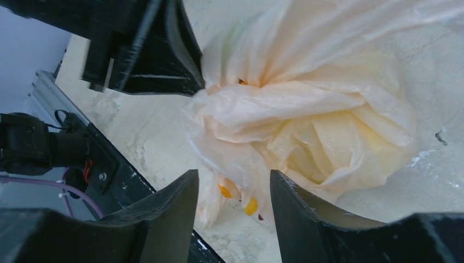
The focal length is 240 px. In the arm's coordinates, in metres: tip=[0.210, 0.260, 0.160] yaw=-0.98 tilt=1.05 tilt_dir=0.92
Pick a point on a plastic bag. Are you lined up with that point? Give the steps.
Plastic bag: pixel (302, 110)
Spot straight below the gripper: (258, 175)
Error right in the picture ≈ 0.040 m
Error up in the picture ≈ 0.042 m
Picture right, in the arm's axes = (cos(yaw), sin(yaw)) = (cos(-0.98), sin(-0.98)) = (0.557, -0.830)
Picture up, in the arm's axes = (-sin(yaw), cos(yaw)) = (0.830, 0.557)
Move = error right · picture right + error up · picture up = 0.040 · (0.557, -0.830) + 0.042 · (0.830, 0.557) = (0.057, -0.010) m
New position = tip + move = (0.210, 0.260) + (0.057, -0.010) = (0.267, 0.250) m
Length of the move = √(0.057² + (-0.010)²) = 0.058 m
Lined up (within 0.02 m)? 0.058 ≥ 0.02, so no
